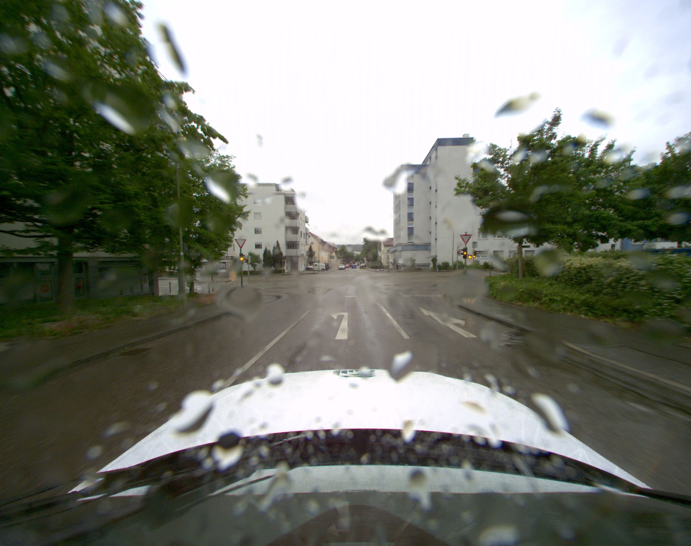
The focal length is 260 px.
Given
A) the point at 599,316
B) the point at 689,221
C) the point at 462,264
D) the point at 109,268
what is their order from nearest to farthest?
the point at 599,316, the point at 109,268, the point at 689,221, the point at 462,264

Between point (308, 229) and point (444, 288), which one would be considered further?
point (308, 229)

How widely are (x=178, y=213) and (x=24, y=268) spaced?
19.4 ft

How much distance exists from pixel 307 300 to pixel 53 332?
9.00m

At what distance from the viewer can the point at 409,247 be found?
49.4m

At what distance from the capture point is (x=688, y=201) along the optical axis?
16.4m

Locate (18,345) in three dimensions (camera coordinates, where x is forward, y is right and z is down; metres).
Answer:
(5.26, -6.76, 1.49)

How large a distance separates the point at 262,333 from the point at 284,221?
4430 centimetres

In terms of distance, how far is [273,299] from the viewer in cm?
1506

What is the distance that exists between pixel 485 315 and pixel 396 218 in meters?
51.2

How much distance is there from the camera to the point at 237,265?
46294mm

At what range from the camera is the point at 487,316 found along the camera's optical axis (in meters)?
8.09

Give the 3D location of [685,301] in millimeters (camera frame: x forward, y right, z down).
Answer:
(5009, 6490, 566)

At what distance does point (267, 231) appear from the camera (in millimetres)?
47798

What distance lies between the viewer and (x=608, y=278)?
6975 mm

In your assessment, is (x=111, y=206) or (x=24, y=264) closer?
(x=111, y=206)

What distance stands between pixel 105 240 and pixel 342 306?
8.07 m

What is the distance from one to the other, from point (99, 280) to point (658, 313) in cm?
2068

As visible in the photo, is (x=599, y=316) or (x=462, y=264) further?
(x=462, y=264)

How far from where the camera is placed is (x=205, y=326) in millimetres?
7554

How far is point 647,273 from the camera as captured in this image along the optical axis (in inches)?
221

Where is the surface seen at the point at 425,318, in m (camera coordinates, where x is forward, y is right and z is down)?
(8.12, 2.35, 1.45)

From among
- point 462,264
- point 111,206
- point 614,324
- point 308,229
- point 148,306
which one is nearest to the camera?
point 614,324
